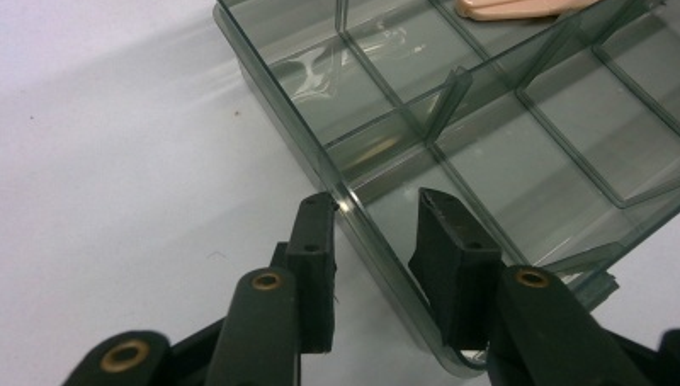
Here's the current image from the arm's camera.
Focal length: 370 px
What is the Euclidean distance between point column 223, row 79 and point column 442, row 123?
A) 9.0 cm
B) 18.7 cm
A
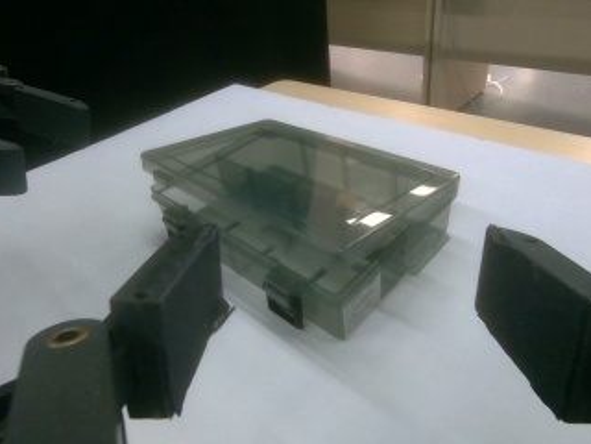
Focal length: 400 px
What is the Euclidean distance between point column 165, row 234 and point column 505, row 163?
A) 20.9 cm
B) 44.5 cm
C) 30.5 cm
C
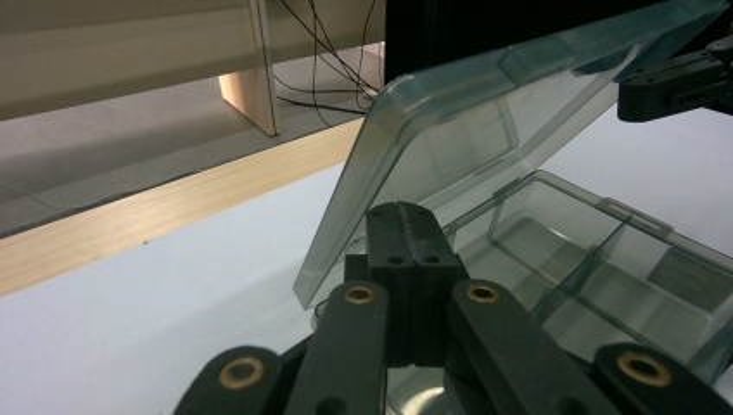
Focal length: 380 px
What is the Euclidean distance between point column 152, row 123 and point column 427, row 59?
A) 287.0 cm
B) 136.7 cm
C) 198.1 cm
B
